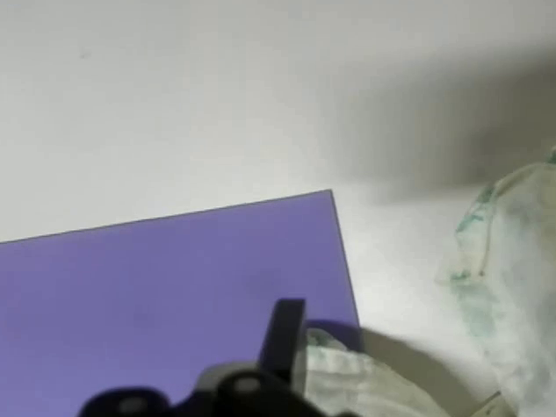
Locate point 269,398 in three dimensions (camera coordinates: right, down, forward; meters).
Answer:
(-0.001, 0.033, 0.111)

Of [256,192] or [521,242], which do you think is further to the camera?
[256,192]

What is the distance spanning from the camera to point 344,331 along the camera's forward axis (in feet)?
0.817

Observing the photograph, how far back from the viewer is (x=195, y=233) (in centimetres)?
25.7

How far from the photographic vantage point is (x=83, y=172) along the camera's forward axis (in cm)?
26.4

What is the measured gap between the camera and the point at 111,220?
26.4 centimetres

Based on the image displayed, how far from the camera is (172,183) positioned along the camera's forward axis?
25.6 cm

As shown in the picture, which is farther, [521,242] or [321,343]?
[321,343]

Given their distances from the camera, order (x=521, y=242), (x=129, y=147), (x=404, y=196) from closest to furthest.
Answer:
(x=521, y=242) → (x=404, y=196) → (x=129, y=147)

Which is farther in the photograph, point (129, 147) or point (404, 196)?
point (129, 147)

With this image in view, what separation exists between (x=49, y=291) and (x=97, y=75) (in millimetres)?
89

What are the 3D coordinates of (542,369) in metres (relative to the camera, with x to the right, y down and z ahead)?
(0.078, 0.047, 0.180)

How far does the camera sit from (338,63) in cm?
23.5

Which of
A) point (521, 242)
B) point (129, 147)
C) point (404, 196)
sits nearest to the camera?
point (521, 242)

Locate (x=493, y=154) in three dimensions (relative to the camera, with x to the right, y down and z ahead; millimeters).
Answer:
(77, -20, 226)

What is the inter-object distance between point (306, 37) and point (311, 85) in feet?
0.055

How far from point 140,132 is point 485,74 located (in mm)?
130

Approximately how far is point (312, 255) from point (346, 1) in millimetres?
93

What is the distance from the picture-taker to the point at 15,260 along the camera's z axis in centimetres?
27.7

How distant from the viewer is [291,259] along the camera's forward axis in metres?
0.250

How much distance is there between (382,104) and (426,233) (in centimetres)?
5.0

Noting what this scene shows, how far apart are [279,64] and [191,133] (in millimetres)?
42

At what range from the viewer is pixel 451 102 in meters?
0.227
